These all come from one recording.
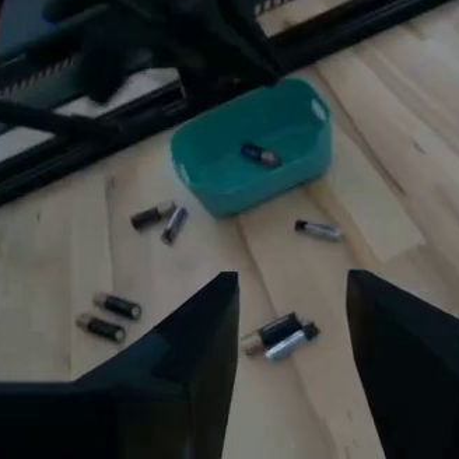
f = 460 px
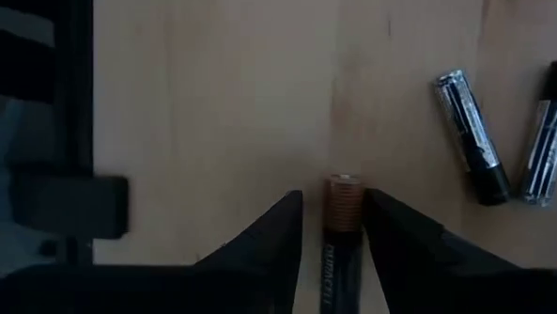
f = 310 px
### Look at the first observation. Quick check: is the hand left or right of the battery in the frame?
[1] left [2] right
2

